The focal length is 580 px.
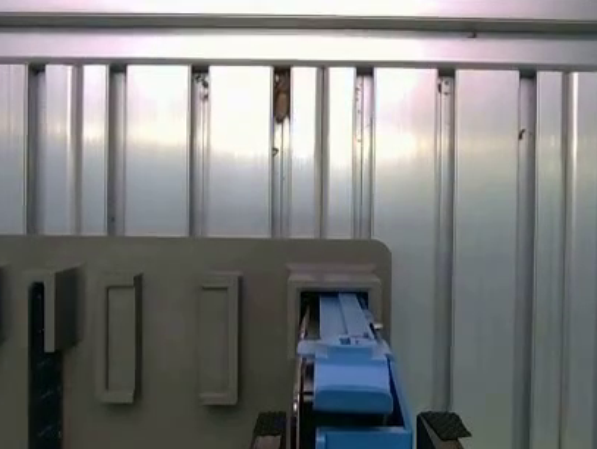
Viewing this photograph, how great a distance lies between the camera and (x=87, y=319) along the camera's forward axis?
0.278 meters

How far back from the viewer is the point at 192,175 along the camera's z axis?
0.287 metres

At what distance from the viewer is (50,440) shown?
272mm

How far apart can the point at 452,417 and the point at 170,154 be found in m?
0.190

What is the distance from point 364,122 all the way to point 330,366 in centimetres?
17.1

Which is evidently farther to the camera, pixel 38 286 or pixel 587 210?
pixel 587 210

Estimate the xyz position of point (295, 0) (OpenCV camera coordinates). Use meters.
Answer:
(-0.001, -0.109, 0.280)

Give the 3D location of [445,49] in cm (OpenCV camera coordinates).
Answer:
(7.2, -8.6, 28.0)

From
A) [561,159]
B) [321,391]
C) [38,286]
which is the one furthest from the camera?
[561,159]

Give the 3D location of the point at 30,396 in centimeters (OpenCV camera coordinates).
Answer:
(-11.6, 7.5, 25.7)

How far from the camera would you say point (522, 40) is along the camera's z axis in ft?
0.913

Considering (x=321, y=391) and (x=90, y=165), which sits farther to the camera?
(x=90, y=165)

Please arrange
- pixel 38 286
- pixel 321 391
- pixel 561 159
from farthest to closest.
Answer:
pixel 561 159 > pixel 38 286 > pixel 321 391

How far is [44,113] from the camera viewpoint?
0.287 meters

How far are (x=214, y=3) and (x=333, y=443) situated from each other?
0.738 ft

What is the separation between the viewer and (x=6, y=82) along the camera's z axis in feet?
0.939

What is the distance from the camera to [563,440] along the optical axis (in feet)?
0.935

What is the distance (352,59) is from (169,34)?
0.090 metres

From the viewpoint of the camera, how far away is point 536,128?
27.9cm

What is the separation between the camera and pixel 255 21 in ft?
0.934

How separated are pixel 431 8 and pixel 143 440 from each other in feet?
0.820

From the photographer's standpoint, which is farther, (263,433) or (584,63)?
(584,63)

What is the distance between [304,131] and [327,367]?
0.167m
